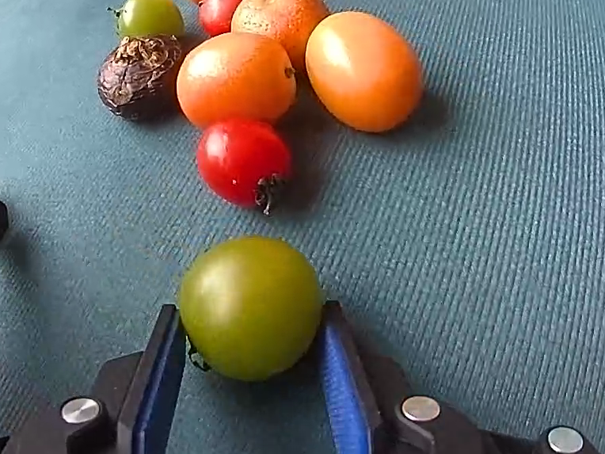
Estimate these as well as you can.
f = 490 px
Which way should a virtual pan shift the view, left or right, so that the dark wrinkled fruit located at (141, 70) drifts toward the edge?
right
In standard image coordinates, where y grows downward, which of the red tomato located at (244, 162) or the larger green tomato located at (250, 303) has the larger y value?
the larger green tomato
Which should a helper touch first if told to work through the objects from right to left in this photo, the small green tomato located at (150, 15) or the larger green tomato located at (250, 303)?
the larger green tomato
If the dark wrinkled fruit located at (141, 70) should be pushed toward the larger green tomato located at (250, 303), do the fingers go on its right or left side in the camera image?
left
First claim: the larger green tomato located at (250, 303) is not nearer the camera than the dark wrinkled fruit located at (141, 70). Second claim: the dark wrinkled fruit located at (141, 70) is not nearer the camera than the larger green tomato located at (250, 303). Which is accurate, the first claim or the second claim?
the second claim
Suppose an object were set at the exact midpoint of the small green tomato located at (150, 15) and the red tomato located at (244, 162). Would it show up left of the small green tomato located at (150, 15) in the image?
no
